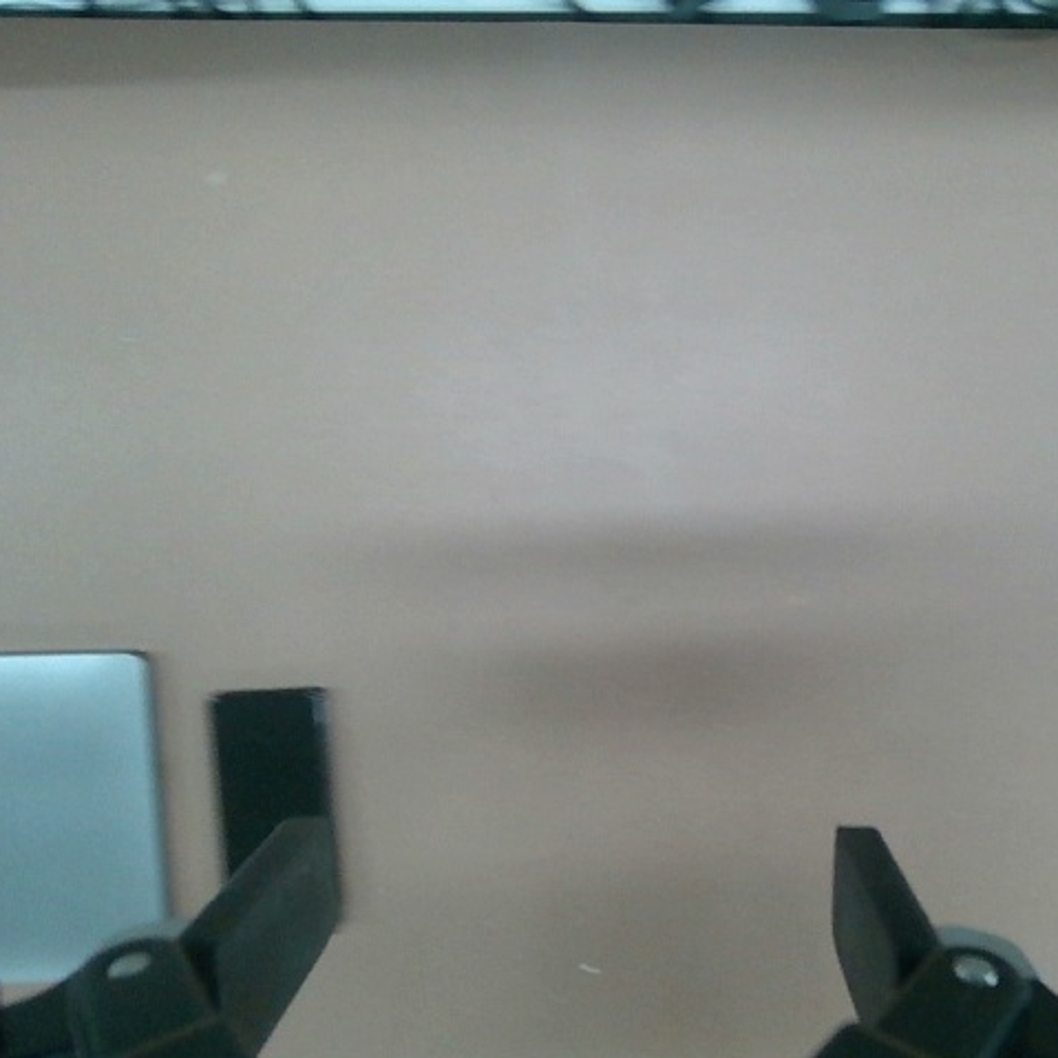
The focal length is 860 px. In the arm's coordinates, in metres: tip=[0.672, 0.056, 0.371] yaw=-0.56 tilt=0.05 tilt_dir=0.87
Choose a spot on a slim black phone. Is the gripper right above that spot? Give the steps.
Slim black phone: pixel (272, 729)
Where the gripper would land: (621, 592)
Gap right in the picture ≈ -0.220 m
Gap up in the picture ≈ -0.084 m
Picture right, in the arm's axes = (cos(yaw), sin(yaw)) = (cos(-0.56), sin(-0.56)) = (0.847, -0.531)
Picture up, in the arm's axes = (-sin(yaw), cos(yaw)) = (0.531, 0.847)
Move = gap right * picture right + gap up * picture up = -0.220 * (0.847, -0.531) + (-0.084) * (0.531, 0.847) = (-0.231, 0.046) m
Goal = tip + move = (0.672, 0.056) + (-0.231, 0.046) = (0.441, 0.102) m
Distance to move = sqrt((-0.231)^2 + 0.046^2) = 0.236 m
Lined up (within 0.02 m)? 0.236 >= 0.02, so no
